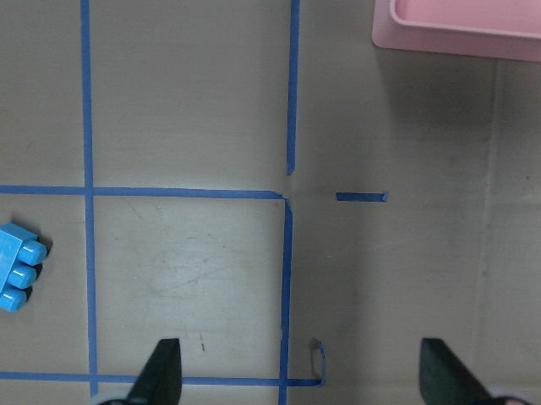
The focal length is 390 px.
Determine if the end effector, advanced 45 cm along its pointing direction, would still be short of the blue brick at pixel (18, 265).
no

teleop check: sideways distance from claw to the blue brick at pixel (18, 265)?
0.313 m to the left

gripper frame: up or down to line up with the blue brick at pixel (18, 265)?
down

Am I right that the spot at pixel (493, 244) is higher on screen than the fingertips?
yes

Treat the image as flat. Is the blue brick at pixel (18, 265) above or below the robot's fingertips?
above

